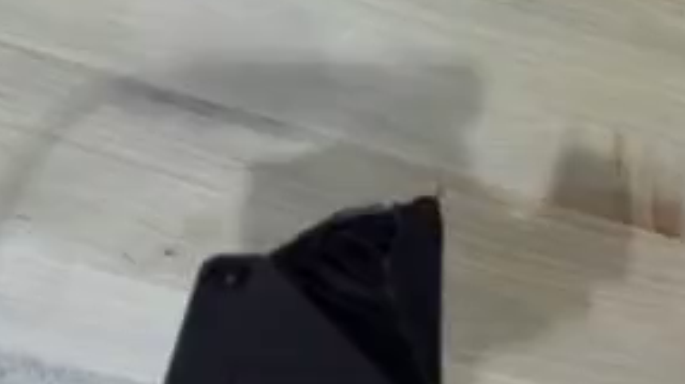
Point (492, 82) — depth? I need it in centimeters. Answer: Roughly 44.0 cm.
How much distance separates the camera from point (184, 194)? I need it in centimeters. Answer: Roughly 43.5 cm.
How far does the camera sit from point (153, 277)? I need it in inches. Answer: Roughly 17.2 in.
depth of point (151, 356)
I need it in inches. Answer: Roughly 17.2 in.
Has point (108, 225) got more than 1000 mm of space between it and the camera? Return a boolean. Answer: False
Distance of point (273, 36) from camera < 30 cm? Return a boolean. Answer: False
